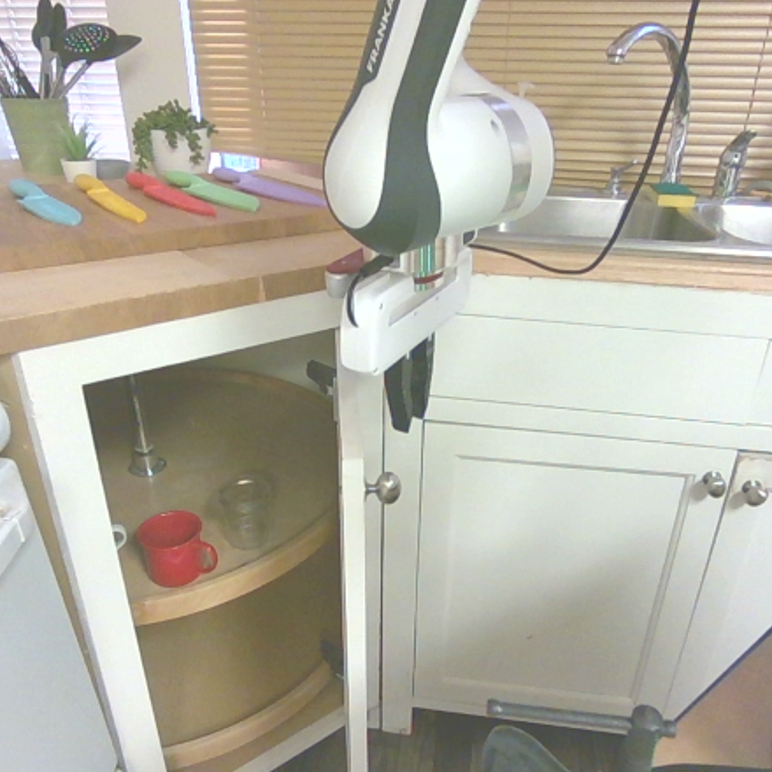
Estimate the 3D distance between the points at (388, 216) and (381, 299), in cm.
13.2
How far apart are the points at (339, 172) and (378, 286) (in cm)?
13.3
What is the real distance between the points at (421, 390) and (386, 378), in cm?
5.6
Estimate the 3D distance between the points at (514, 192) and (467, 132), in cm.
6.0
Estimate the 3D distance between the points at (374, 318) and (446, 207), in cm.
13.7
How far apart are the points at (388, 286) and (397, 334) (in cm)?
4.9
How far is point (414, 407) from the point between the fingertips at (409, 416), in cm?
1.4
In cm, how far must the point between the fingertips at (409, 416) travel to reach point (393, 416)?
2.5
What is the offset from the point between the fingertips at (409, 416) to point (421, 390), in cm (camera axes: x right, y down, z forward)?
1.3, -2.7, -0.8
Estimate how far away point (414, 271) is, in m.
0.589
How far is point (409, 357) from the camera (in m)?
0.655
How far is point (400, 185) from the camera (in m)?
0.427
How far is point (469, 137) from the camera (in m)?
0.451
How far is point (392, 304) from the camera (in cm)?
58.6
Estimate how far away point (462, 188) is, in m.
0.452
